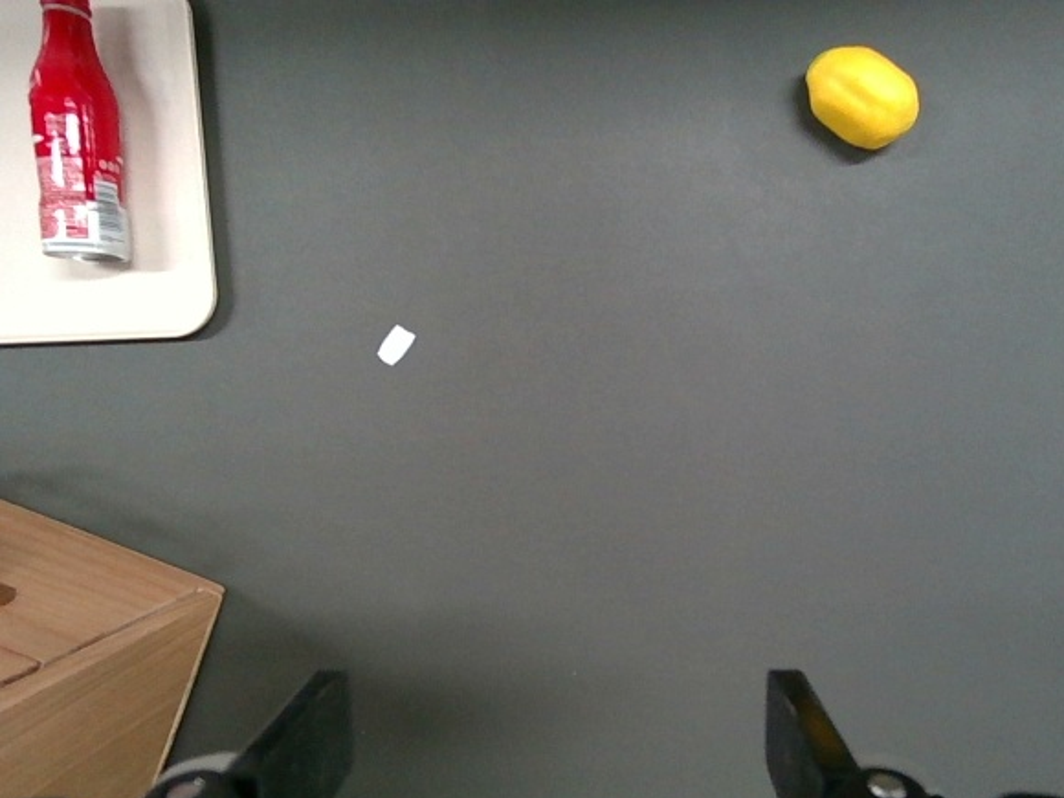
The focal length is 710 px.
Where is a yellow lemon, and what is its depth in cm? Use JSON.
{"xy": [863, 96], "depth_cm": 48.4}
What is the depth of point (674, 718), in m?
0.57
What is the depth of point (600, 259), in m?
0.53
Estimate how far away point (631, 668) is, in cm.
56.3
